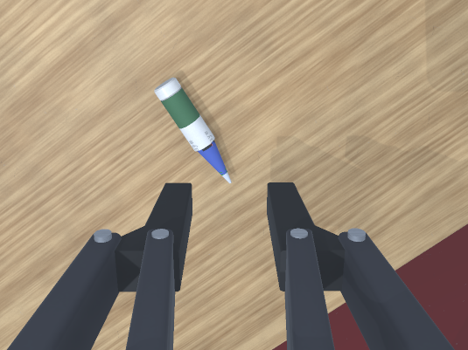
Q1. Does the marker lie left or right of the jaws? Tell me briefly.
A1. Left for the marker.

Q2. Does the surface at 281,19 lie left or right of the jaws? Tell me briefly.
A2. Right for the surface at 281,19.

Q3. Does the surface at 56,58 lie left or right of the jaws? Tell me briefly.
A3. Left for the surface at 56,58.

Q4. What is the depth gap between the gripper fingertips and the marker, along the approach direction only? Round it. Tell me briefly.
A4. Looks like 7 inches.

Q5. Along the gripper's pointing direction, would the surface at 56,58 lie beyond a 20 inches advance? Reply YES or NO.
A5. NO

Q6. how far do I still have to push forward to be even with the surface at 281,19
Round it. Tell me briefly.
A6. Approx. 7 inches.

